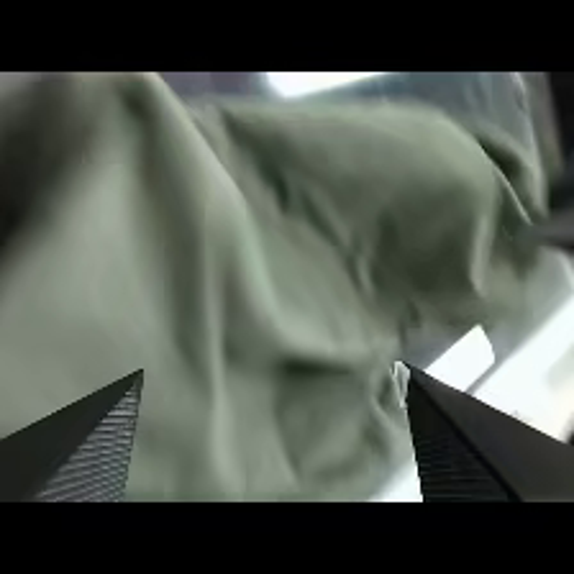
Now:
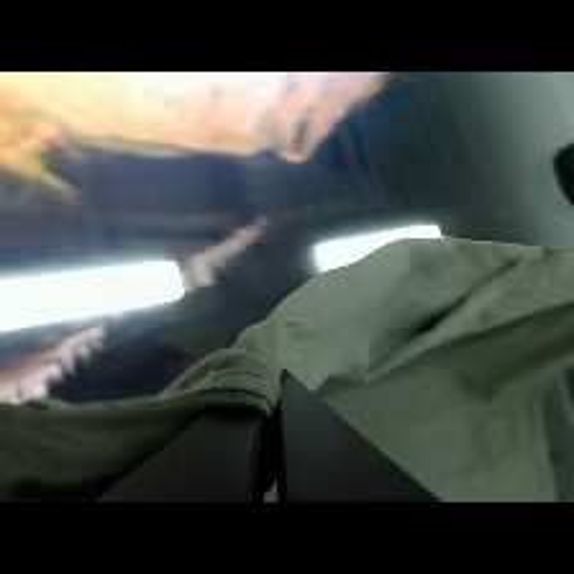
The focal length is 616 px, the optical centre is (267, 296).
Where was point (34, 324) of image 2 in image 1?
out of view
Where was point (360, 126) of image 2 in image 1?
out of view
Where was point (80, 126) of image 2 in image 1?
out of view
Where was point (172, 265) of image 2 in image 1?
out of view
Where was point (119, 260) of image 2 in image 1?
out of view
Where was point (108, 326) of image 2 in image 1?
out of view
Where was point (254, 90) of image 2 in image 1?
out of view
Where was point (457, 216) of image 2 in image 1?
out of view
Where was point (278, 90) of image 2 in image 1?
out of view
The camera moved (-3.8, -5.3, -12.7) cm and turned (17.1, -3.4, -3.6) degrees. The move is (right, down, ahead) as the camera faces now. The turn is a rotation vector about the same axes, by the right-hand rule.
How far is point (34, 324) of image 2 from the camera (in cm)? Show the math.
Same point in image 1: out of view, so can't triangulate
Estimated depth ~ 41.5 cm
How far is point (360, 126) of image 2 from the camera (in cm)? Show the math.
Same point in image 1: out of view, so can't triangulate
Estimated depth ~ 68.4 cm
